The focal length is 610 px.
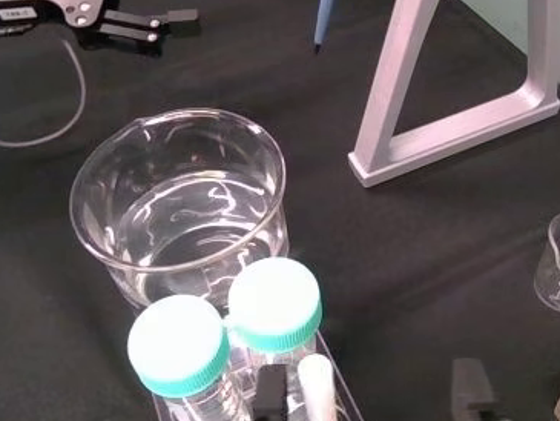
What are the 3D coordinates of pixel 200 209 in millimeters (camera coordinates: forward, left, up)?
(315, 40, 1)

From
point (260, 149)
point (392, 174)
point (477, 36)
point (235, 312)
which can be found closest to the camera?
point (235, 312)

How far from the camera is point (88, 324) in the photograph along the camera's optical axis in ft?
1.197

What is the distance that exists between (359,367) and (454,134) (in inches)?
6.93

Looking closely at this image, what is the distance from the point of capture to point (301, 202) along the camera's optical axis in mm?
405

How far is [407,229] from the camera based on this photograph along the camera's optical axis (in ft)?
1.256

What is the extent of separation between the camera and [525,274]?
0.354m

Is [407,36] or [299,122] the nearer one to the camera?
[407,36]

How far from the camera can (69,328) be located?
36.5 centimetres

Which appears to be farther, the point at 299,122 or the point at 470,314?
the point at 299,122

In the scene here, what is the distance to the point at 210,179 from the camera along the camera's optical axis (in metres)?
0.314

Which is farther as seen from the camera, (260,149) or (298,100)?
(298,100)

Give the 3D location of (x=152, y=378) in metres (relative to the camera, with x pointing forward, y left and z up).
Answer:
(0.212, 0.042, -0.056)

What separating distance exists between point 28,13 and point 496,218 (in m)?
0.319

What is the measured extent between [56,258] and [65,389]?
0.089m

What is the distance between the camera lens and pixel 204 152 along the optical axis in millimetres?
307

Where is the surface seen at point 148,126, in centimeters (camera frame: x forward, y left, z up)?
(29.9, 6.4, 4.1)

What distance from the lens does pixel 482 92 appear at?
453mm

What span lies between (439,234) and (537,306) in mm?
73

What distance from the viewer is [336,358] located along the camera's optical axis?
1.102ft

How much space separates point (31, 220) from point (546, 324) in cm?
33.2

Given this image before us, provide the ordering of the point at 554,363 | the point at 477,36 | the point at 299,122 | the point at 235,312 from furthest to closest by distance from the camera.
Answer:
the point at 477,36
the point at 299,122
the point at 554,363
the point at 235,312

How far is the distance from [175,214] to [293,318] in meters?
0.118
